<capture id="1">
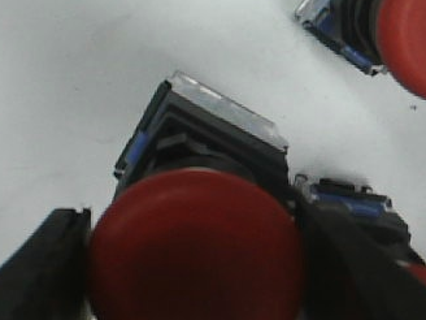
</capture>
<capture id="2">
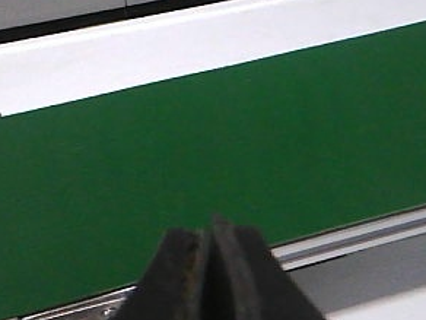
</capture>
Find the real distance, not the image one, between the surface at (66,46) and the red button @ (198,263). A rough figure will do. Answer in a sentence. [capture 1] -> They're about 5 inches apart.
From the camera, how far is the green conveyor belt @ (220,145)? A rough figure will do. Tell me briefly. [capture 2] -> Roughly 16 inches from the viewpoint.
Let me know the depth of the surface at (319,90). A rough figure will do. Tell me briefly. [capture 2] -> About 18 inches.
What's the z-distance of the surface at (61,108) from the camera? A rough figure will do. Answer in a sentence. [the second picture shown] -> I'd say 18 inches.
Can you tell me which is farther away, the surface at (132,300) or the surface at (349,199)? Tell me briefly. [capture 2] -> the surface at (349,199)
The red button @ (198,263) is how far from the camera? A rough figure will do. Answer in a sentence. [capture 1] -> The camera is 4 inches from the red button @ (198,263).
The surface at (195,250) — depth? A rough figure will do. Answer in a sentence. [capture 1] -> I'd estimate 4 inches.
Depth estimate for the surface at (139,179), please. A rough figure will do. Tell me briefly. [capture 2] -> Around 16 inches.
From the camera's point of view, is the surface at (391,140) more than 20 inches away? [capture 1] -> No
